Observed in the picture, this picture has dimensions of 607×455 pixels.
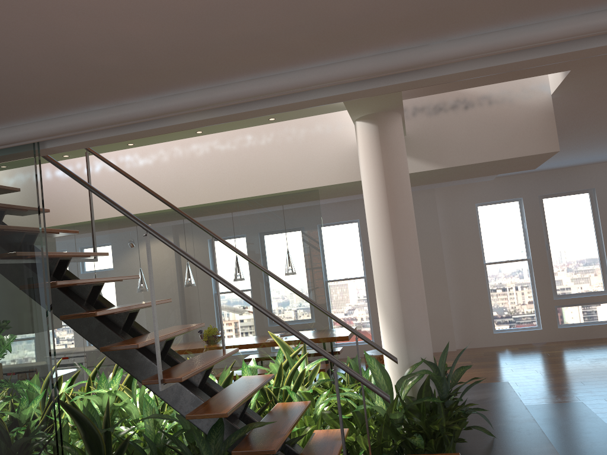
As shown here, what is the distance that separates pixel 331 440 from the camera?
278 centimetres

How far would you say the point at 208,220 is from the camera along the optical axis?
15.6 ft

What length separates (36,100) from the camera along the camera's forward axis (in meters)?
1.97

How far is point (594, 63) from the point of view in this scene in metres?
3.40

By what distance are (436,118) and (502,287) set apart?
17.1 ft

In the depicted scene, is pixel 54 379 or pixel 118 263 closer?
pixel 54 379

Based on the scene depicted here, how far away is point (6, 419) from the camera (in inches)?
88.6

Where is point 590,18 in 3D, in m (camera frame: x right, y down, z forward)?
(0.95, -0.69, 1.74)

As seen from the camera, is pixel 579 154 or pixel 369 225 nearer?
pixel 369 225

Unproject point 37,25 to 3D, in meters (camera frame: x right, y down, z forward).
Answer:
(-0.73, -0.55, 1.44)

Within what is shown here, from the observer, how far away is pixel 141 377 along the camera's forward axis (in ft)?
8.76

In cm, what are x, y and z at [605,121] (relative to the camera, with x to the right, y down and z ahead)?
(301, -105, 523)

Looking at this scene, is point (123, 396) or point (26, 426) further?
point (123, 396)

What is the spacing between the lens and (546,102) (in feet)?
13.3

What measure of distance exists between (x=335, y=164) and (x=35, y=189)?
256 centimetres

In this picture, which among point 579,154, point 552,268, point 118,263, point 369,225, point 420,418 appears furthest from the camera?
point 552,268

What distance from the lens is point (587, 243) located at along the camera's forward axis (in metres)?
8.34

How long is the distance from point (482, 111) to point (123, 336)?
3113mm

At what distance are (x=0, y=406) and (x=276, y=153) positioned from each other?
284cm

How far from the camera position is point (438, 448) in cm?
302

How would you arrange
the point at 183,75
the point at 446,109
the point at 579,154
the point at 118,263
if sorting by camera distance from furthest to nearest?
the point at 579,154
the point at 118,263
the point at 446,109
the point at 183,75

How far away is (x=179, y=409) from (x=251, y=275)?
2.08m

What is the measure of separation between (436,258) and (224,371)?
17.1 ft
